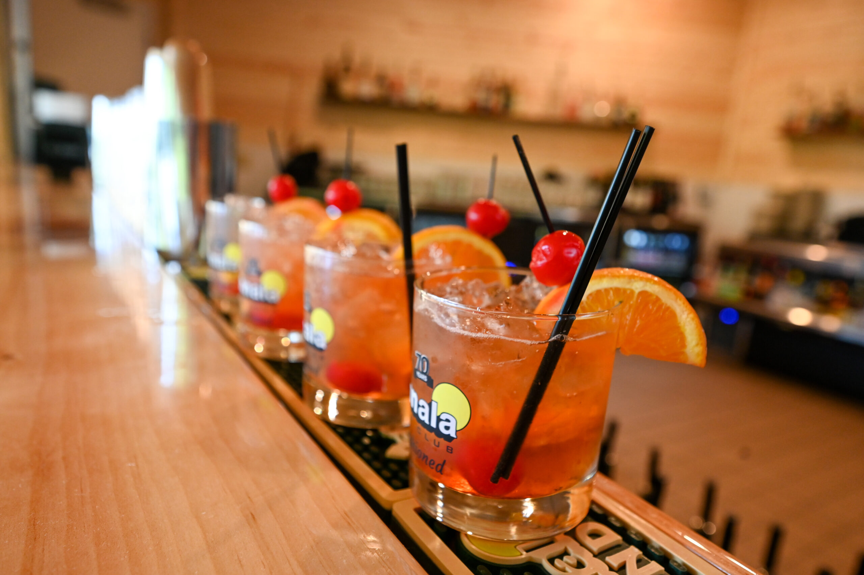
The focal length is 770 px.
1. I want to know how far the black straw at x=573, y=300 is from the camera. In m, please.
0.246 metres.
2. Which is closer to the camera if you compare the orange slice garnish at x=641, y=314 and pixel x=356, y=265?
The orange slice garnish at x=641, y=314.
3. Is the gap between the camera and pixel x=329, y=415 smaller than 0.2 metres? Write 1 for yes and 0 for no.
0
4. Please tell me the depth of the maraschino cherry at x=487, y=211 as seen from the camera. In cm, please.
35.6 centimetres.
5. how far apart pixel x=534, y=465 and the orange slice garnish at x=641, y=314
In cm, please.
6.6 centimetres.
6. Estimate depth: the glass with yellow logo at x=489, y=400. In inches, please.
10.2 inches.
